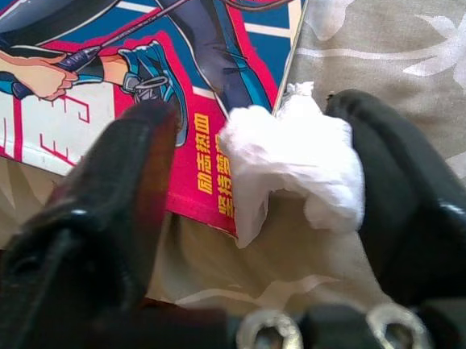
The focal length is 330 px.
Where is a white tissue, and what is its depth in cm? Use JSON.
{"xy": [291, 161], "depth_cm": 7.0}
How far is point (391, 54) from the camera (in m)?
0.12
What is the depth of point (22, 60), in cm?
13.3
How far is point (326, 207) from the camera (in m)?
0.07
